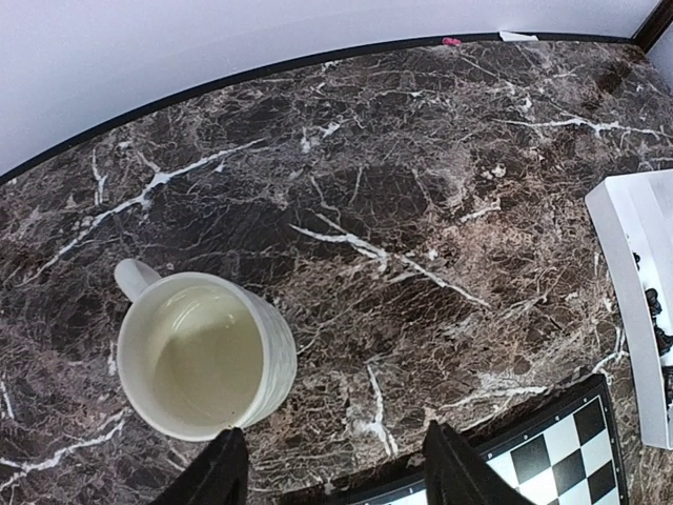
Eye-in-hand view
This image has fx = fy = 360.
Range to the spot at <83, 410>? around 239 mm
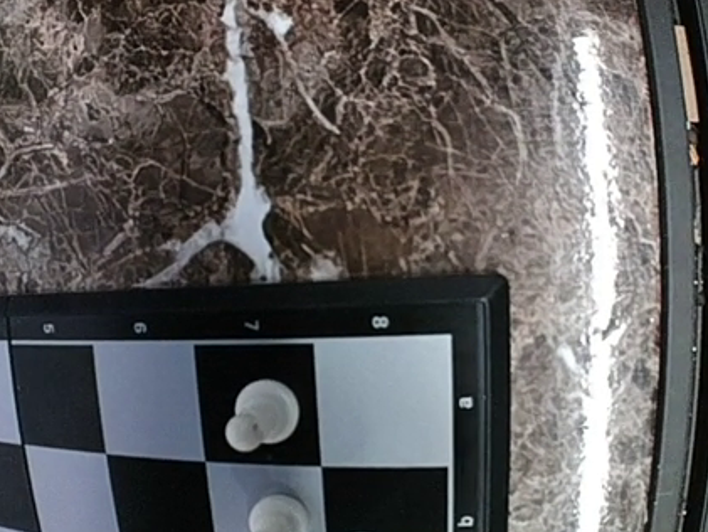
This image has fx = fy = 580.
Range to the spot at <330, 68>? around 151 mm
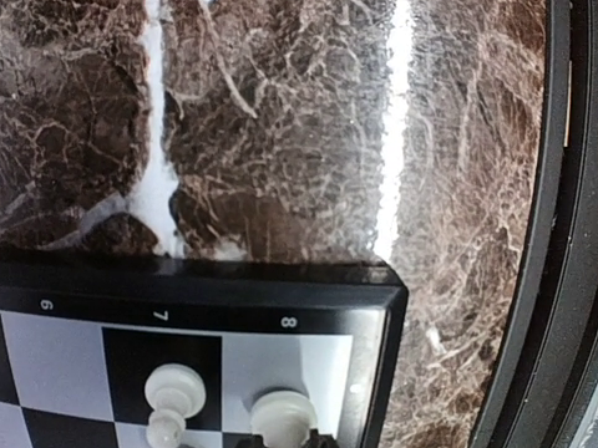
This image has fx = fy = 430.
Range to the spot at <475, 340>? around 129 mm
